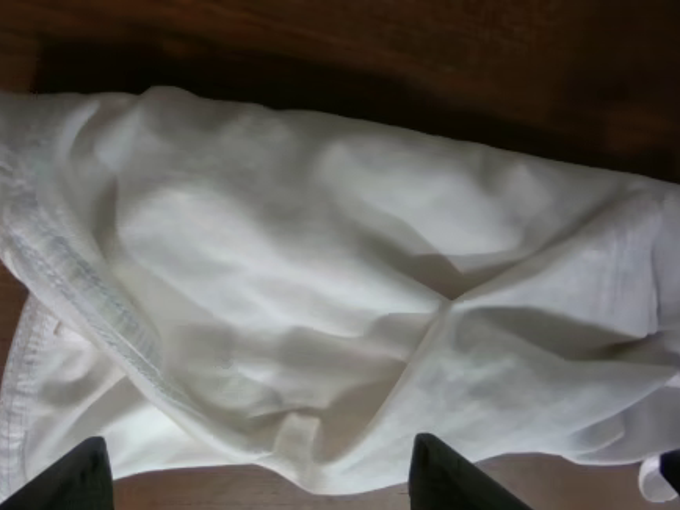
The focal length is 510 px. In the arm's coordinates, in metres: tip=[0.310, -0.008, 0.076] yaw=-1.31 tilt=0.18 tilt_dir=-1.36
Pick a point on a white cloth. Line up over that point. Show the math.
White cloth: at (328, 283)
Where the gripper would land: (225, 301)
Offset right in the picture ≈ 0.030 m
Offset up in the picture ≈ 0.007 m
Picture right, in the arm's axes = (cos(yaw), sin(yaw)) = (cos(-1.31), sin(-1.31)) = (0.258, -0.966)
Picture up, in the arm's axes = (-sin(yaw), cos(yaw)) = (0.966, 0.258)
Move = offset right × picture right + offset up × picture up = 0.030 × (0.258, -0.966) + 0.007 × (0.966, 0.258) = (0.015, -0.027) m
Target = tip + move = (0.310, -0.008) + (0.015, -0.027) = (0.325, -0.035) m
Distance to move = √(0.015² + (-0.027)²) = 0.031 m
Lined up already (within 0.02 m)? 0.031 ≥ 0.02, so no
